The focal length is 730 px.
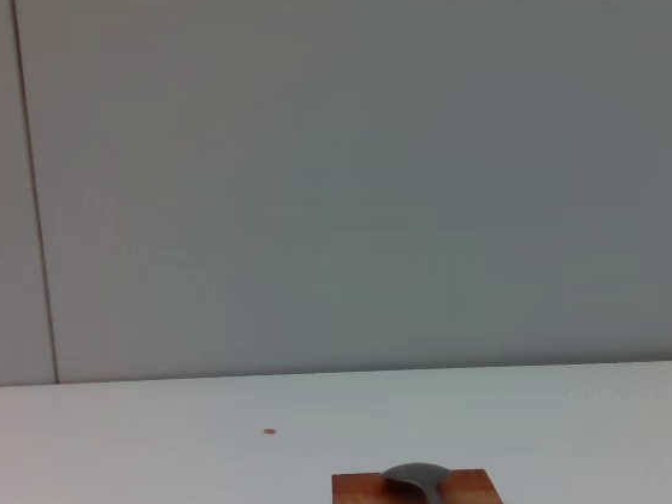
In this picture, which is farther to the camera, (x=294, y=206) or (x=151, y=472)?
(x=294, y=206)

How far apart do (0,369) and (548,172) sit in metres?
0.35

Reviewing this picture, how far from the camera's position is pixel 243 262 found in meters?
0.45

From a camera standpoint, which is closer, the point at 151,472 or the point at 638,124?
the point at 151,472

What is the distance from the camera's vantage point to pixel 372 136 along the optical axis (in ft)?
1.42

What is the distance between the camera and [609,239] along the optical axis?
0.45 m

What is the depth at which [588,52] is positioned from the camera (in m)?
0.43

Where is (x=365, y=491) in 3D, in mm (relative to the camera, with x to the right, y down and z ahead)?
(11, 88, 269)

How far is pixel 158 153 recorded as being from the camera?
430 mm

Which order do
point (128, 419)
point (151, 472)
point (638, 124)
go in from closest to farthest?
point (151, 472)
point (128, 419)
point (638, 124)

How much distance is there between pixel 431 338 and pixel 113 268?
0.20 meters

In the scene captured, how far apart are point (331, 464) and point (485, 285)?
0.17 meters

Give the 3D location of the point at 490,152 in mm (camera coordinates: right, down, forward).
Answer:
(91, -59, 438)

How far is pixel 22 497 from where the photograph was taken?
31.4 cm

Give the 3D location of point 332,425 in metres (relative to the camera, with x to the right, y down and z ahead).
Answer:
(-0.002, 0.090, 0.379)

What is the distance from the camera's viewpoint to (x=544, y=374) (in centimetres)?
44.4

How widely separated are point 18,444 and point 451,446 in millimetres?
216

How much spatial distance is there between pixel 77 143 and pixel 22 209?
0.171ft

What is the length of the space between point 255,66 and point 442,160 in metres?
0.12

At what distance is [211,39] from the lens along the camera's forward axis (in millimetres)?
417

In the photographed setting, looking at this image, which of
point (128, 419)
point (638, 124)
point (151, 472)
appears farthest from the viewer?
point (638, 124)

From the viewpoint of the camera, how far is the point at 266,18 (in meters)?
0.42

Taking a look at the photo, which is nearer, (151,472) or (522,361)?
(151,472)
